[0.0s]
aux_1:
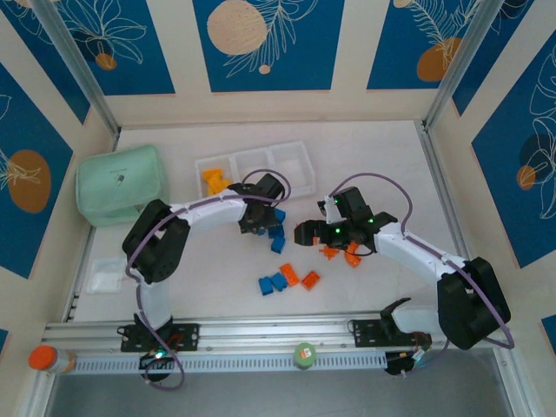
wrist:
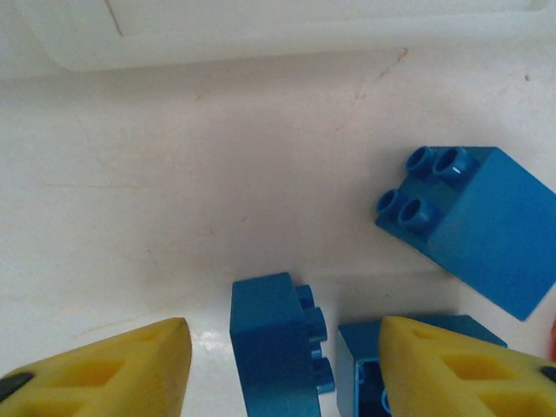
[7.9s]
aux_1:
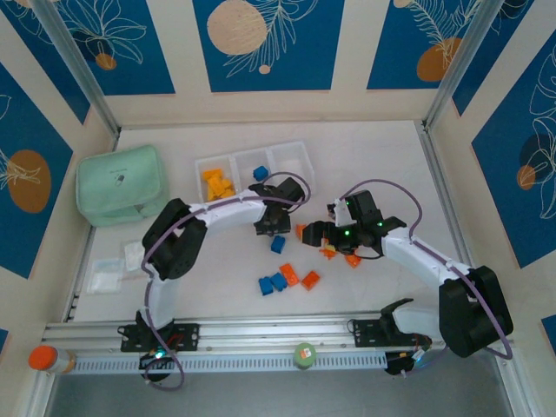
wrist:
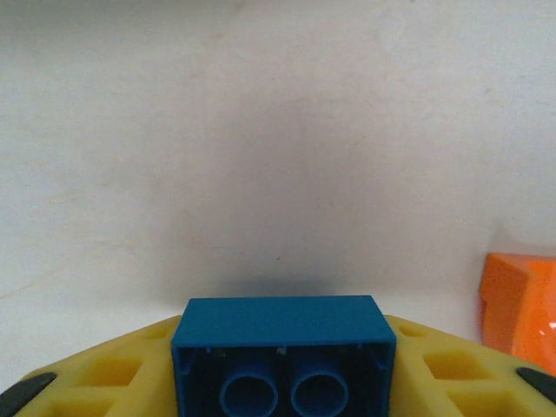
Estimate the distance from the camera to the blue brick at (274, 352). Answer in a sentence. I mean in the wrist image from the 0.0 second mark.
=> That's 8.5cm.
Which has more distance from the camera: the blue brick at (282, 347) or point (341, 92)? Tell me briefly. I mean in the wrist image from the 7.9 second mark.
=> Point (341, 92), I'd say.
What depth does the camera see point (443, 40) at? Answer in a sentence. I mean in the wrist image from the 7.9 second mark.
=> It's 9.9cm away.
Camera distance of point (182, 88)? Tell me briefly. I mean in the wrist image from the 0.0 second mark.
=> Roughly 10.2cm.
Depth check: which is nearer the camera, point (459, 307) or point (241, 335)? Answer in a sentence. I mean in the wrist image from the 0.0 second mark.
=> That would be point (241, 335).
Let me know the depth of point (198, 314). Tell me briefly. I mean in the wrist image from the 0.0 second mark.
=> Roughly 11.5cm.
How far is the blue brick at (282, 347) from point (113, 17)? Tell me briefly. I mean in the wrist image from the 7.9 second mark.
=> Estimated: 9.8cm.
